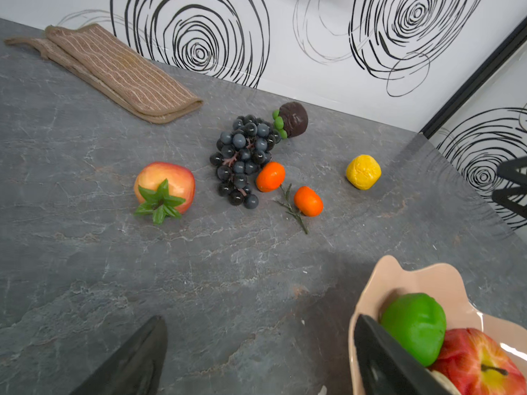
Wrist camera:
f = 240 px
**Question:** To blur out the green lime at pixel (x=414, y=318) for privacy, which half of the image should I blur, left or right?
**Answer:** right

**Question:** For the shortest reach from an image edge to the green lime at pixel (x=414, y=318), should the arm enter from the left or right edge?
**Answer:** right

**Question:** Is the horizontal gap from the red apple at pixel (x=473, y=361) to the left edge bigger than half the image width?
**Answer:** yes

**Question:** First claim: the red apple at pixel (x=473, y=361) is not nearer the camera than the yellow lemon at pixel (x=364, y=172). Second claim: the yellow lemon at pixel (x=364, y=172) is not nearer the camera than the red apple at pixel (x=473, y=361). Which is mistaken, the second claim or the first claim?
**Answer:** the first claim

